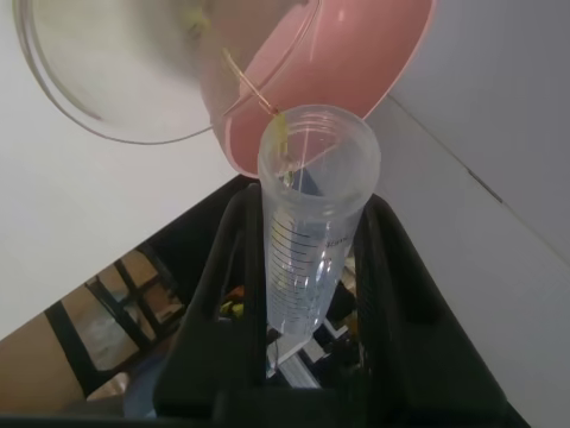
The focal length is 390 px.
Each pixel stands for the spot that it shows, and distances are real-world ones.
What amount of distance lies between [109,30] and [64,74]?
32 mm

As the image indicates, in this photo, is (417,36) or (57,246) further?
(57,246)

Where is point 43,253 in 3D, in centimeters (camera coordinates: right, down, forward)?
(-18.7, 3.1, 29.2)

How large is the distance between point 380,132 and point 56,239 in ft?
1.226

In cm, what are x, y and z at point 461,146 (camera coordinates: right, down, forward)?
(17.9, -6.8, 39.5)

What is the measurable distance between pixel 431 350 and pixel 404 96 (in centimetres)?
39.2

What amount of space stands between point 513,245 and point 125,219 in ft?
1.262

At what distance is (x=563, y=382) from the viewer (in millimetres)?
429

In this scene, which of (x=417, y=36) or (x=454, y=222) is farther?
(x=454, y=222)

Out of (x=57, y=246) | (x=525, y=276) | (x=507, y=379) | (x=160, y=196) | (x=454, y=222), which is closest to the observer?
(x=57, y=246)

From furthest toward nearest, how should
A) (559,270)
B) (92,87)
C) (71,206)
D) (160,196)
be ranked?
(559,270), (160,196), (71,206), (92,87)

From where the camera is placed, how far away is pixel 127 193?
30.2cm

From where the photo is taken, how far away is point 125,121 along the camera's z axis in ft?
0.797

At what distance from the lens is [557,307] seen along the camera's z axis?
396 millimetres

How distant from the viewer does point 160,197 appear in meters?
0.341

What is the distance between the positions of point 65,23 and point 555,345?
51.5 centimetres

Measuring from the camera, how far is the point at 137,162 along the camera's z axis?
11.09 inches

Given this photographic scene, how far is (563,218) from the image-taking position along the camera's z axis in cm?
33.8

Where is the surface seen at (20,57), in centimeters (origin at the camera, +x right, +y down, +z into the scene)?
(-12.1, -7.1, 17.2)

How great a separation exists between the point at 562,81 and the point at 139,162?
11.83 inches

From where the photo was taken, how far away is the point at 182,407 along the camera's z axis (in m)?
0.065

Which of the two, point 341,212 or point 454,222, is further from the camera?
point 454,222

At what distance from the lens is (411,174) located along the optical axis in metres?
0.480
